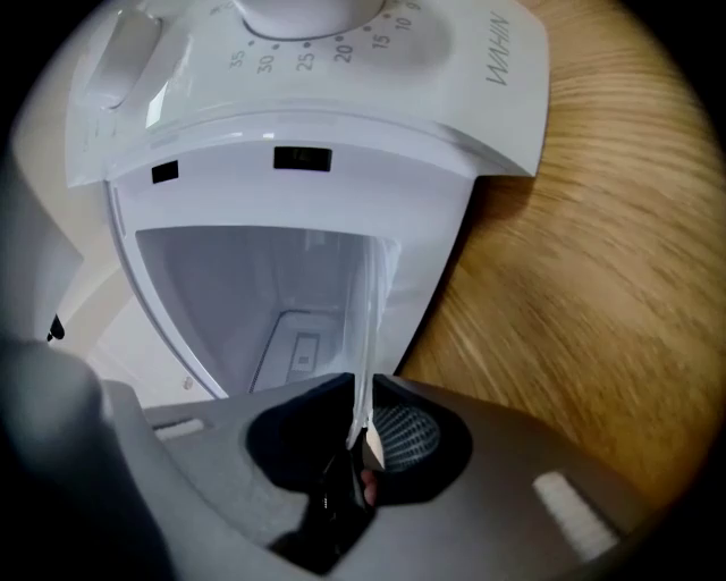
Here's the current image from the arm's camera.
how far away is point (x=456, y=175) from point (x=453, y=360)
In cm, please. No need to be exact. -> Around 10 cm.
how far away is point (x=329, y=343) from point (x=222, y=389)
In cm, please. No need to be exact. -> Around 23 cm.
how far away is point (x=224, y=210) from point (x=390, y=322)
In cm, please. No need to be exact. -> Around 11 cm.
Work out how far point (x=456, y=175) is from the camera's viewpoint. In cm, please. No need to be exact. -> Around 6 cm.
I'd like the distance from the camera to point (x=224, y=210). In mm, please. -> Around 62 mm.
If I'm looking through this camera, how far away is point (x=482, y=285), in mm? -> Around 77 mm.
